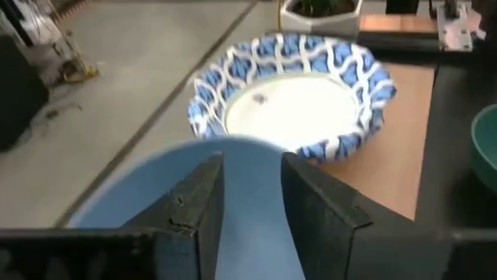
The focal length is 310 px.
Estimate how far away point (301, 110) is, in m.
0.318
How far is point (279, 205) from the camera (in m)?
0.194
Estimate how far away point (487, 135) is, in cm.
37.8
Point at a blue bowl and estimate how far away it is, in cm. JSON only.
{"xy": [255, 175], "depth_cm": 20.1}
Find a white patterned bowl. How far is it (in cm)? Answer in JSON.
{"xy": [305, 60], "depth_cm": 33.5}
